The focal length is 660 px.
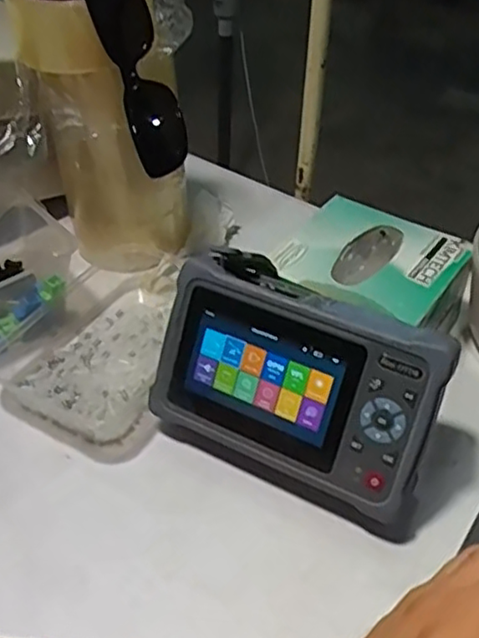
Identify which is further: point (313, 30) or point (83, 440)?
point (313, 30)

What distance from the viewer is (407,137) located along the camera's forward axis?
2197 millimetres

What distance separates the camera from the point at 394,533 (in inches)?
15.46

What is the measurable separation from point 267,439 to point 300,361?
5.4cm

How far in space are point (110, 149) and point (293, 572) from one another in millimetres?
322

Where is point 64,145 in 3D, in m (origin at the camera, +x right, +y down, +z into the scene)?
(-0.136, -0.135, 0.503)

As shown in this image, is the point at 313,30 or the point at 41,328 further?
the point at 313,30

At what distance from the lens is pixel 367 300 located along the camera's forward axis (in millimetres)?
438

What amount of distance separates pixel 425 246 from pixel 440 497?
174 mm

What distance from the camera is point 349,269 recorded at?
0.46 m

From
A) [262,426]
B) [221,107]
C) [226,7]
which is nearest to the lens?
[262,426]

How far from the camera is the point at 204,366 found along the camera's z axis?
16.18 inches

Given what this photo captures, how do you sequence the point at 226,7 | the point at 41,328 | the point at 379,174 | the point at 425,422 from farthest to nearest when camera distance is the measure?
the point at 379,174
the point at 226,7
the point at 41,328
the point at 425,422

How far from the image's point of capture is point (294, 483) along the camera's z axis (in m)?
0.40

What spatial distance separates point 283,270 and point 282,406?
10.9 cm

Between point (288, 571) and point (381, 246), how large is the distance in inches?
9.01

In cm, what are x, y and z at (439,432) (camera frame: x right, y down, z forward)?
(13.3, 7.5, 44.9)

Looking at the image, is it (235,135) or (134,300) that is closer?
(134,300)

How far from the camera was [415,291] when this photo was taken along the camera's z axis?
1.464ft

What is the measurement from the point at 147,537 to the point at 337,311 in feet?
0.57

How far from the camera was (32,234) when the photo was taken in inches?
23.80

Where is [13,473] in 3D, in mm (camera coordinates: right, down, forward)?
(-143, 98, 420)

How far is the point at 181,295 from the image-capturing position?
411mm
